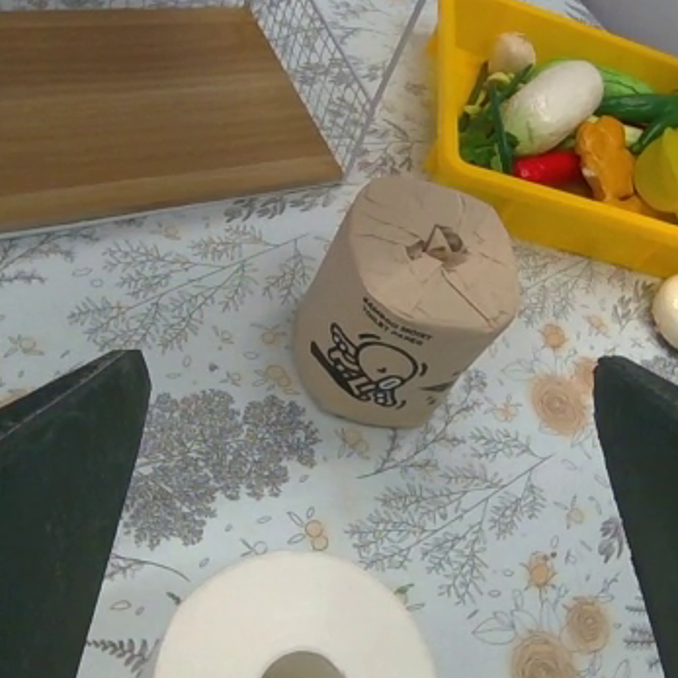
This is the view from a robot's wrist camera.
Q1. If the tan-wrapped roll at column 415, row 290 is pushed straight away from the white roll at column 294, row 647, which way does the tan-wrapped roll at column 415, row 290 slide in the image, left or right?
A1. right

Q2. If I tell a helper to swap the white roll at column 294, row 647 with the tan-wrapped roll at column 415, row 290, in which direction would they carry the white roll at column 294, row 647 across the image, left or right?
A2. right

